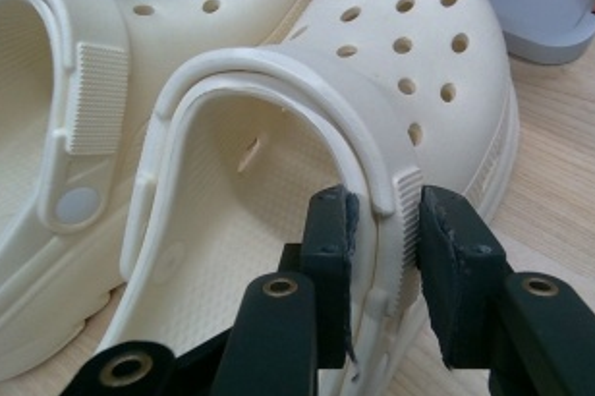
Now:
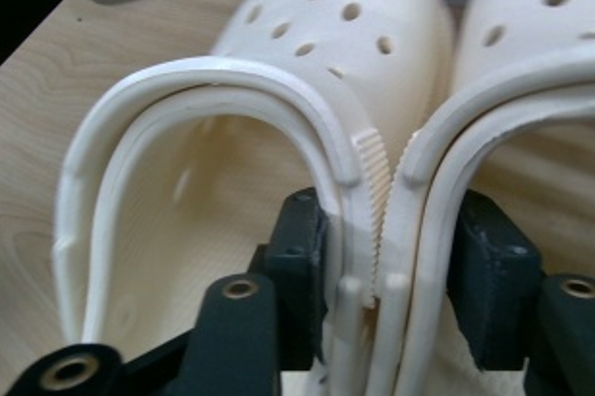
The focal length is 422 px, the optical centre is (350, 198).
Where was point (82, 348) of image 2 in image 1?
on the gripper
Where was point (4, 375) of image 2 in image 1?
out of view
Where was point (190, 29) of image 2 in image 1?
out of view
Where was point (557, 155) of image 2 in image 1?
hidden
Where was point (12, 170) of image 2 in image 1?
out of view
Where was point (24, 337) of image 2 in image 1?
out of view
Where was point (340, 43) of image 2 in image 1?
out of view
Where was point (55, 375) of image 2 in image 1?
on the gripper
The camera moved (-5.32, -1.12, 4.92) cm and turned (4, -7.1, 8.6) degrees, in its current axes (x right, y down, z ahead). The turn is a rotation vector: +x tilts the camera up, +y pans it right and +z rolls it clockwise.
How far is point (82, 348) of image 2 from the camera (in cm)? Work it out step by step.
Same point in image 1: it moves with the camera, so can't triangulate
Estimated depth ≈ 5.9 cm
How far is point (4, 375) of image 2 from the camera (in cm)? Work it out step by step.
Same point in image 1: out of view, so can't triangulate
Estimated depth ≈ 20.3 cm
